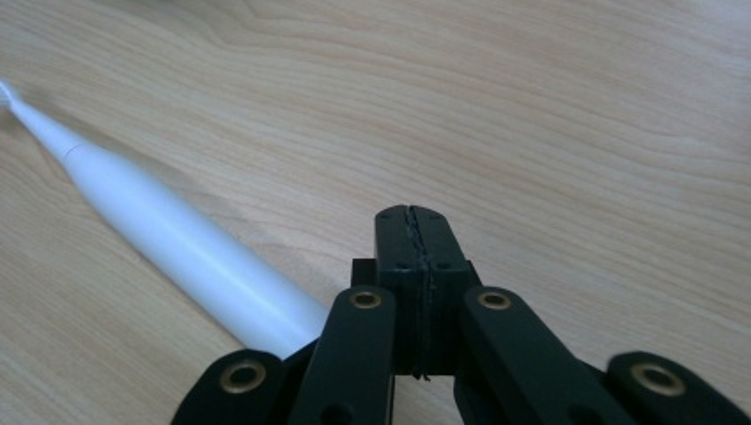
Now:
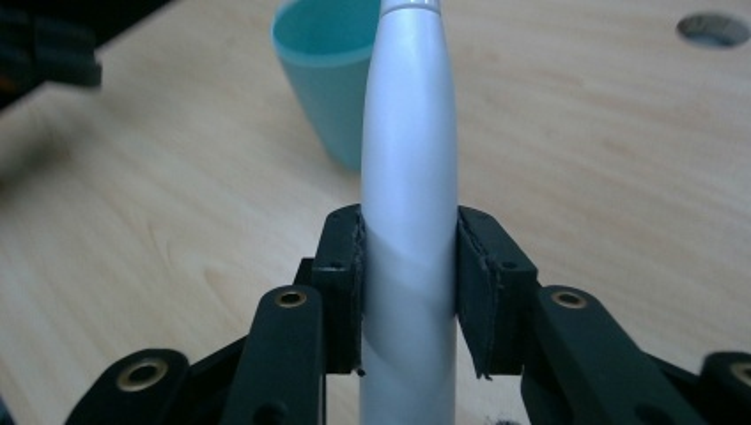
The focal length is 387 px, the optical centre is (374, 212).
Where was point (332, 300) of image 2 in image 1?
on the gripper
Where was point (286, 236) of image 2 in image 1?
[77, 58]
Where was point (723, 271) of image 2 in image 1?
[552, 47]
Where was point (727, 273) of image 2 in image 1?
[555, 48]
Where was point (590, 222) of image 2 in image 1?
[428, 16]
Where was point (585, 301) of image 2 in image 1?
on the gripper
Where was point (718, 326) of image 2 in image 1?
[543, 93]
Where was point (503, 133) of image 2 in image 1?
out of view
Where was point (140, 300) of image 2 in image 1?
out of view
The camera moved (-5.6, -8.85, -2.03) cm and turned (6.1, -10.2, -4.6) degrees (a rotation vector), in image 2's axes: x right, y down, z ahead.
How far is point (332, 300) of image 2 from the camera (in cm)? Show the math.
In image 1: it moves with the camera, so can't triangulate
Depth by eye ≈ 7.5 cm
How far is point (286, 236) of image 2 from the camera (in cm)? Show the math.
In image 1: (77, 58)
Lens distortion: small
With the camera's turn undone = (77, 58) rotated by (-6.1, 10.2, 4.6) degrees = (192, 100)
Disparity in y = 100 - 236 = -136 px
Pixels from centre = 100 - 212 = -112 px
Depth = (focal length * move down - pixels from centre * move ahead) / disparity = (387 * (-8.85) - (-112) * (-2.03)) / (-136) = (-3424.95 - 227.36) / (-136) = -3652.31 / (-136) = 26.9 cm
